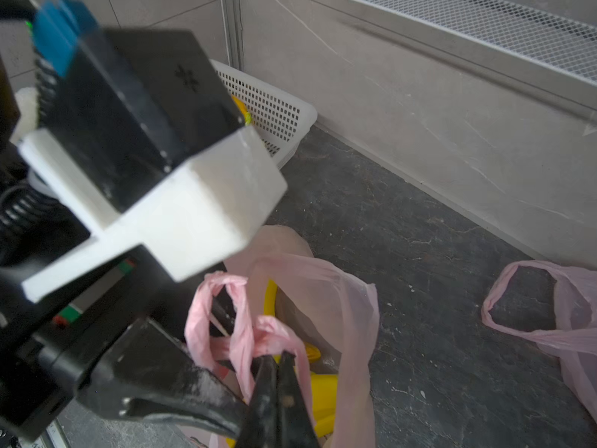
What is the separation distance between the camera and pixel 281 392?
0.071 m

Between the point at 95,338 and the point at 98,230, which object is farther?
the point at 95,338

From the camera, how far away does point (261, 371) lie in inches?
3.08

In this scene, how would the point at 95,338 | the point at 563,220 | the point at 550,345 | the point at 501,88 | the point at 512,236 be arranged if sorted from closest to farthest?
the point at 95,338, the point at 550,345, the point at 501,88, the point at 563,220, the point at 512,236

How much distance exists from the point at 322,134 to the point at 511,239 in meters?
0.450

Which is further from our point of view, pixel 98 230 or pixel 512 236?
pixel 512 236

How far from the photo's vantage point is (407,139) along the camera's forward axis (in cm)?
56.9

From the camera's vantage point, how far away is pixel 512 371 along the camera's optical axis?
405mm

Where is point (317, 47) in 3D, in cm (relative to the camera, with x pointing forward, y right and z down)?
(57.7, 4.0, -37.2)

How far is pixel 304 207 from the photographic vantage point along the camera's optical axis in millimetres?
527

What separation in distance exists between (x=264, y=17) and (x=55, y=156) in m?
0.721

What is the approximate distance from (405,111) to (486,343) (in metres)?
0.416

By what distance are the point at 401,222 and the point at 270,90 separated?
385mm

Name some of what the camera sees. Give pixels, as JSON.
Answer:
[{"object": "bag handle", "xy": [241, 331]}]

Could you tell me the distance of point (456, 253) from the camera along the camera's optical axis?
19.72 inches

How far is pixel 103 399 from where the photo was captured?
0.275ft

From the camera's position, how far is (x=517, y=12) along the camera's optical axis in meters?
0.355

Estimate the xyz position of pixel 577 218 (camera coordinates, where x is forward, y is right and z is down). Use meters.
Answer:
(0.465, 0.470, -0.008)
